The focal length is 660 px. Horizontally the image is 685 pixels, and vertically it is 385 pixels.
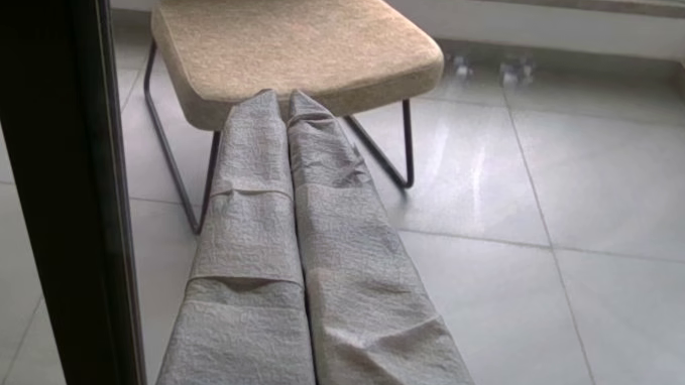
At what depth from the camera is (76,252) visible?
2.160 ft

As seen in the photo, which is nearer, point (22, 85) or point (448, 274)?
point (22, 85)

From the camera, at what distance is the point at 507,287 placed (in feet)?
4.95

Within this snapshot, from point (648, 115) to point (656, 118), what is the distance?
0.02 metres

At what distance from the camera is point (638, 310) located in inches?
59.81

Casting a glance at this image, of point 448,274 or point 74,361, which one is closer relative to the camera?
point 74,361

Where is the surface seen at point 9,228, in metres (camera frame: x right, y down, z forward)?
(-0.756, 0.087, 1.408)

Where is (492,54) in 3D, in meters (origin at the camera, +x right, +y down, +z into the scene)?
(0.458, -0.424, 2.125)

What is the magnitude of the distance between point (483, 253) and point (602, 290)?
0.25 meters

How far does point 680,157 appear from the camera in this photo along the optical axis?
6.215 ft

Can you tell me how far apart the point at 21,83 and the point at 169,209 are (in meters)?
1.04

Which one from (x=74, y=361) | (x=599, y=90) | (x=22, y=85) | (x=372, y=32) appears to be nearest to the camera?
(x=22, y=85)

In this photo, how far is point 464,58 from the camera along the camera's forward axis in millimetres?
2077

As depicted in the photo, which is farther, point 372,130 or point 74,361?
point 372,130

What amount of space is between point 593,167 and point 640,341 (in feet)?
1.67

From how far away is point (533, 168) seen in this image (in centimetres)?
179.2

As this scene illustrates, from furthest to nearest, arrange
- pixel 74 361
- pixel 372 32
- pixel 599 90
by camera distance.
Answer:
pixel 599 90
pixel 372 32
pixel 74 361

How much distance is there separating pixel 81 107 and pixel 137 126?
1231mm

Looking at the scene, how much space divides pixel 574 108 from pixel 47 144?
67.44 inches

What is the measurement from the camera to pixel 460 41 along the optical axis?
6.952ft

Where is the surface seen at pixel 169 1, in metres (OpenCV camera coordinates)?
(-0.412, -0.458, 1.528)

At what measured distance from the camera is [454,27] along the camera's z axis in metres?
2.08

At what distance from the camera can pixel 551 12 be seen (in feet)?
6.70
